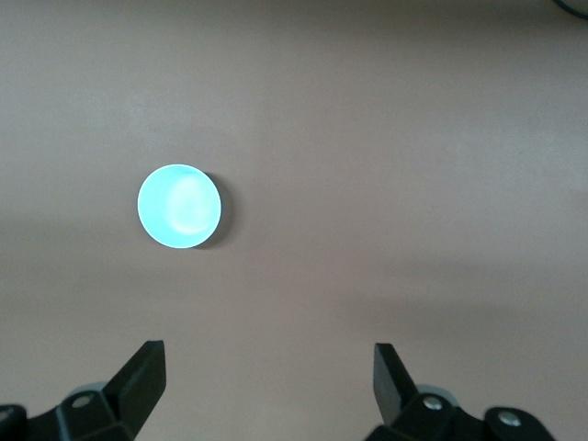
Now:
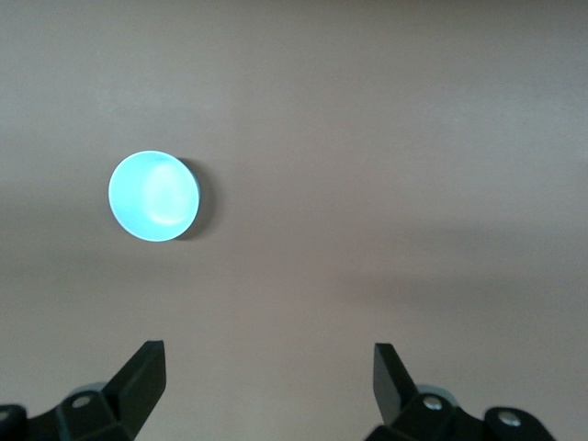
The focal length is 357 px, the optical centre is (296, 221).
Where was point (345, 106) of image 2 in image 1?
[359, 131]
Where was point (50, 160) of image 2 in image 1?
[83, 169]
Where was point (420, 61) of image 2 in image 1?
[427, 93]
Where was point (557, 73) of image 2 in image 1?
[549, 109]
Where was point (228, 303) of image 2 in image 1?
[241, 310]
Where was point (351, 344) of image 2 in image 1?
[356, 354]
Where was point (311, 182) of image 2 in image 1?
[325, 199]
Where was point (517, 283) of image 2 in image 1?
[514, 300]
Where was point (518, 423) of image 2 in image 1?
on the gripper
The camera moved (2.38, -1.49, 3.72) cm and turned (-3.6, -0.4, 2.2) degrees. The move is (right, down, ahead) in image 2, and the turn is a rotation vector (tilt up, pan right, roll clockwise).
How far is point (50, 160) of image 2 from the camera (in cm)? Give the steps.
Same point in image 1: (83, 169)
Lens distortion: small
Without the rotation = (83, 169) rotated by (3.6, 0.4, -2.2) degrees = (82, 154)
Parallax in x = 82 - 50 = 32 px
Pixels from centre = 82 - 296 = -214 px
Depth = (focal length * move right - pixels from centre * move ahead) / parallax = (357 * 2.38 - (-214) * 3.72) / 32 = (849.66 - (-796.08)) / 32 = 1645.74 / 32 = 51.4 cm
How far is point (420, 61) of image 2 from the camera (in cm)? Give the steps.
Same point in image 1: (427, 93)
Lens distortion: small
Without the rotation = (427, 93) rotated by (3.6, 0.4, -2.2) degrees = (428, 62)
Parallax in x = 428 - 420 = 8 px, too small to triangulate
Depth ~ 46.3 cm
